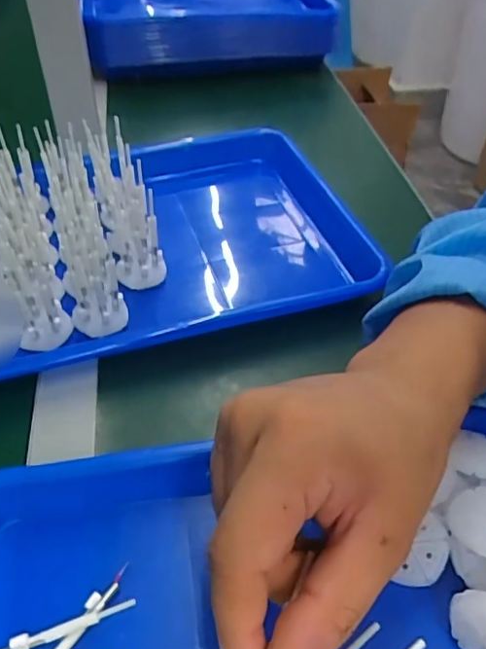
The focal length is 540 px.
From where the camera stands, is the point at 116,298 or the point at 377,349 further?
the point at 116,298

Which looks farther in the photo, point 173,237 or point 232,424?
point 173,237

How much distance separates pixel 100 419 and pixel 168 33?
51.9 centimetres

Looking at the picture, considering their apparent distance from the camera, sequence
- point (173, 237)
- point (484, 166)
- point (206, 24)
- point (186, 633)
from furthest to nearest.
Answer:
1. point (484, 166)
2. point (206, 24)
3. point (173, 237)
4. point (186, 633)

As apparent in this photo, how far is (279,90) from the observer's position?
2.561 feet

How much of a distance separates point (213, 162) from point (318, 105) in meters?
0.330

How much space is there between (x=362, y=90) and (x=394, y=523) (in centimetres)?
150.7

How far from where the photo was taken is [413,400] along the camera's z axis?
0.734 ft

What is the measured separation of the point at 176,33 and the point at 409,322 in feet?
1.766

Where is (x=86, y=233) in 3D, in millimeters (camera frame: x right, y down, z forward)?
(-122, -71, 422)

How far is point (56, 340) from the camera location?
1.224 ft

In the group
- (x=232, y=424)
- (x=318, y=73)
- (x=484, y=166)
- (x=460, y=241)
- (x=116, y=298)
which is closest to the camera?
(x=232, y=424)

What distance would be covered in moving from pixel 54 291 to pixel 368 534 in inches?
11.93

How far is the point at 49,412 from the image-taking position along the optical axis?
1.143ft

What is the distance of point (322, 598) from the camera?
174 mm

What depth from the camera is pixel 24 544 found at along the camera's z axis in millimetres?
272

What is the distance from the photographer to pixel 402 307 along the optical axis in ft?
1.006

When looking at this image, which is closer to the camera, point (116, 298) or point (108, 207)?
point (116, 298)

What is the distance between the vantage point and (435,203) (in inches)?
69.97

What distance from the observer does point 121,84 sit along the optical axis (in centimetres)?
73.0

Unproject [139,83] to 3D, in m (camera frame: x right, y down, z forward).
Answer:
(-0.140, -0.324, 0.741)

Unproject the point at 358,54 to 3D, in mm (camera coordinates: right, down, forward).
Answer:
(433, -1013, 2097)

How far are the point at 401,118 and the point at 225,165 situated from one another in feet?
2.819
